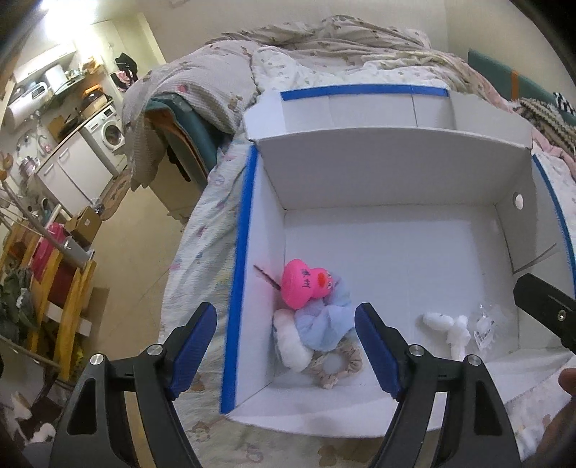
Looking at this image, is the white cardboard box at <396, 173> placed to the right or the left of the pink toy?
Right.

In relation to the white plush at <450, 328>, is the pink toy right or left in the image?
Left.

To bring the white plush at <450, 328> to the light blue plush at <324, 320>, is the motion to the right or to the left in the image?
Left.

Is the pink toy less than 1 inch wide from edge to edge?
No.

